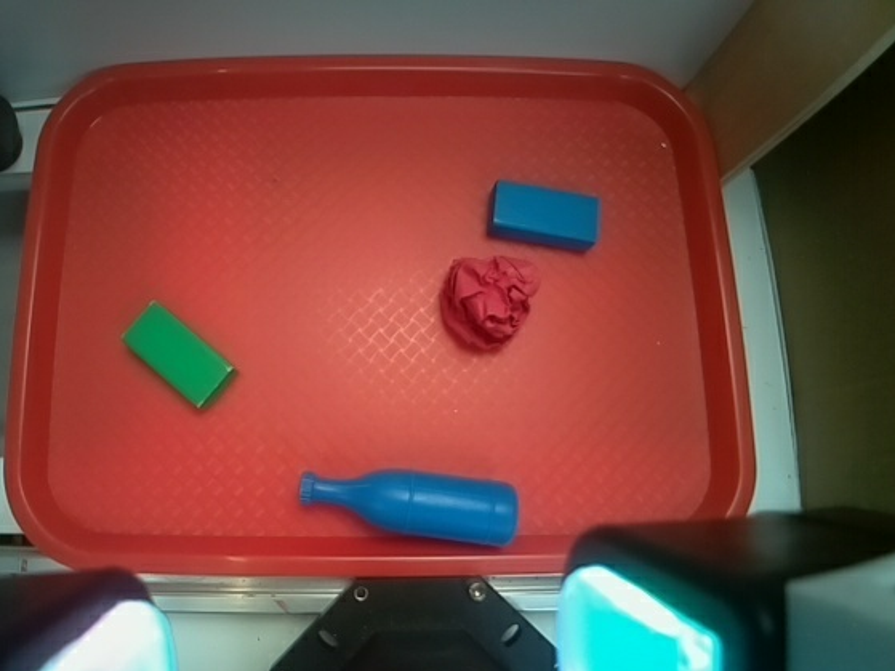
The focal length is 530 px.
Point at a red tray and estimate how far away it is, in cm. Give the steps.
Pixel: (383, 88)
Opposite edges: (18, 317), (737, 317)
Size in the image = 737 - 18 = 719 px
Real size ≈ 40.3 cm
Depth = focal length × real size / size in the image = 530 × 40.3 / 719 = 29.7 cm
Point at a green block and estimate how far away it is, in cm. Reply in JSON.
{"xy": [178, 354], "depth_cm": 28.3}
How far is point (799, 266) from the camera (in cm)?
28.6
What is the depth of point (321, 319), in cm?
29.6
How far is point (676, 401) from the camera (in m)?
0.290
